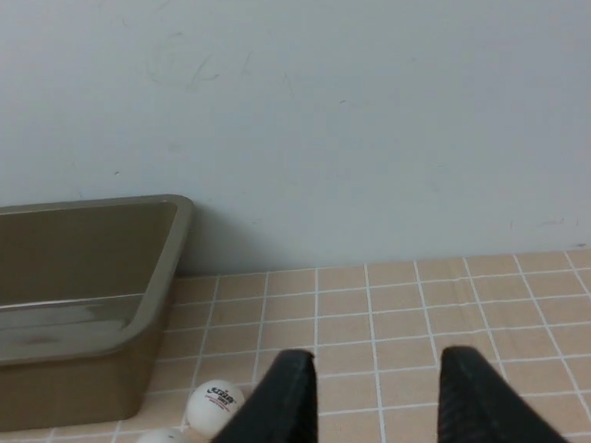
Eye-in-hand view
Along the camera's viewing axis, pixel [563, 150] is 618 millimeters out.
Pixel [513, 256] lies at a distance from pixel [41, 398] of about 425 millimeters.
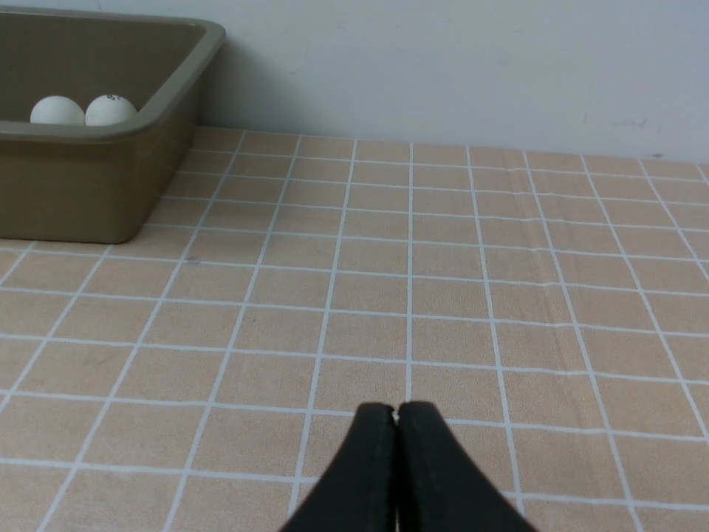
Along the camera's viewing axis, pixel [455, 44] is 539 millimeters out.
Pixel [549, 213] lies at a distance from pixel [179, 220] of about 264 millimeters.
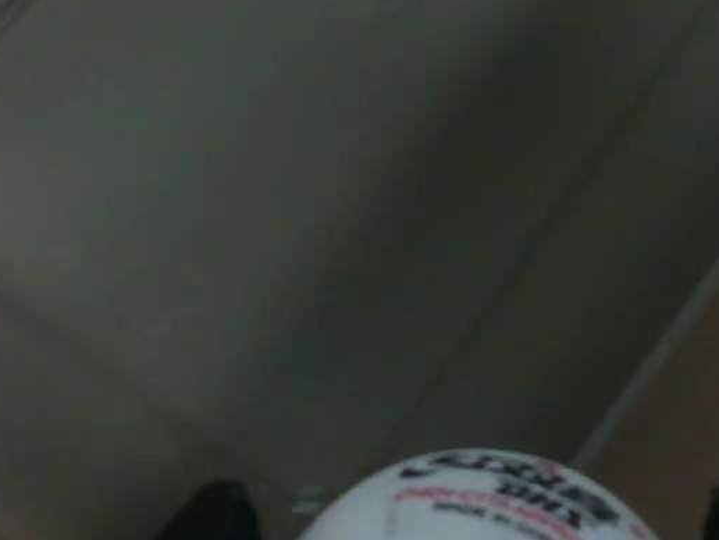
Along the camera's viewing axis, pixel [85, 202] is 227 millimeters out.
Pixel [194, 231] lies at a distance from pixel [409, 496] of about 131 millimeters.
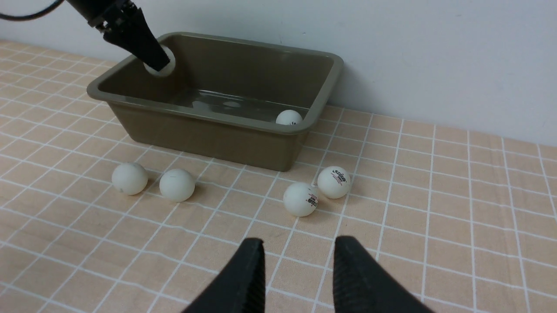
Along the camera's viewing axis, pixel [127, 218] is 462 millimeters out.
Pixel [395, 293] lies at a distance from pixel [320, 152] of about 483 millimeters.
